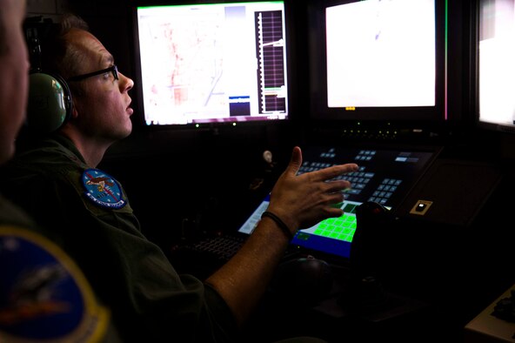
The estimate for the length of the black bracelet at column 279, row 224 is 0.2 ft.
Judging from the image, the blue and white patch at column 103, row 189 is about 0.3 ft long.
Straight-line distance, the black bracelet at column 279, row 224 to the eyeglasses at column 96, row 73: 1.8 ft.
